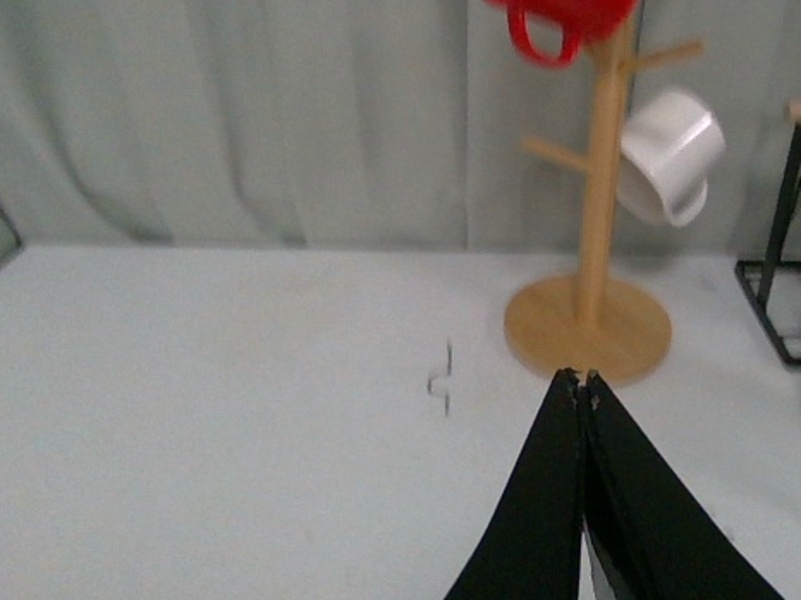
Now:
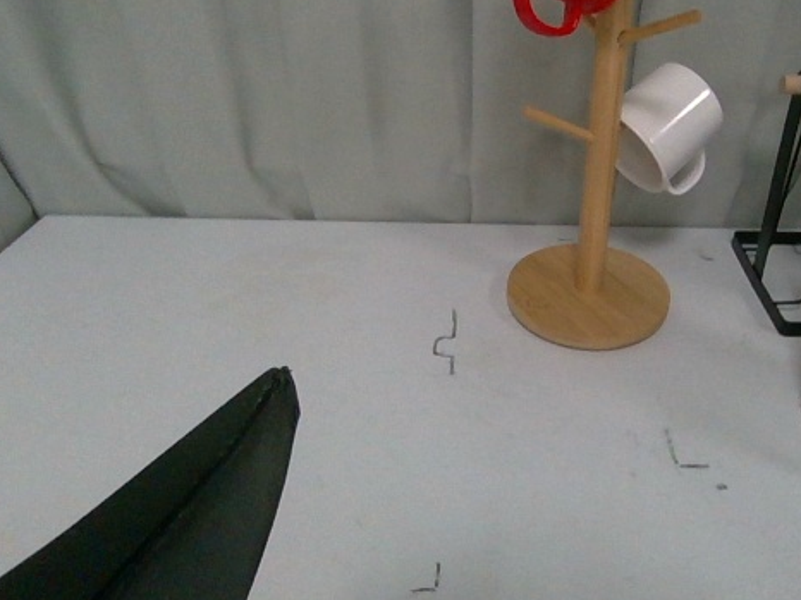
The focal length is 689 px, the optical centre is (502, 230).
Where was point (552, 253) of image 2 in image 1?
[550, 285]
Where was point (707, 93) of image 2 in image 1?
[709, 122]
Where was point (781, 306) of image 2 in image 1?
[786, 340]
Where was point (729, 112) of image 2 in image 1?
[731, 138]
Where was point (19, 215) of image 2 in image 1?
[2, 244]
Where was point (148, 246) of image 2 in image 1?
[134, 276]
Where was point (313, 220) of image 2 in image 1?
[305, 249]
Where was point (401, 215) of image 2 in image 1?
[395, 243]
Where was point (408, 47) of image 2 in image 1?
[401, 73]
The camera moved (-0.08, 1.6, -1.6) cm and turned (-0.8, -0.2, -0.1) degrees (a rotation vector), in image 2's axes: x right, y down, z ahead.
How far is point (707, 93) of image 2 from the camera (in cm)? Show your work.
Same point in image 1: (709, 122)
Lens distortion: small
Corrected for the turn = (709, 122) rotated by (0.8, 0.2, 0.1) degrees = (712, 112)
Disparity in y = 112 − 93 = 19 px
Pixels from centre = 112 − 230 = -118 px
Depth = (focal length × move down − pixels from centre × move ahead) / disparity = (689 × 1.6 − (-118) × (-1.6)) / 19 = (1102.4 − 188.8) / 19 = 913.6 / 19 = 48.1 cm
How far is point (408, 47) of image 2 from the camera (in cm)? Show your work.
Same point in image 1: (401, 73)
Lens distortion: small
Corrected for the turn = (401, 73) rotated by (0.8, 0.2, 0.1) degrees = (403, 63)
Disparity in y = 63 − 47 = 16 px
Pixels from centre = 63 − 230 = -167 px
Depth = (focal length × move down − pixels from centre × move ahead) / disparity = (689 × 1.6 − (-167) × (-1.6)) / 16 = (1102.4 − 267.2) / 16 = 835.2 / 16 = 52.2 cm
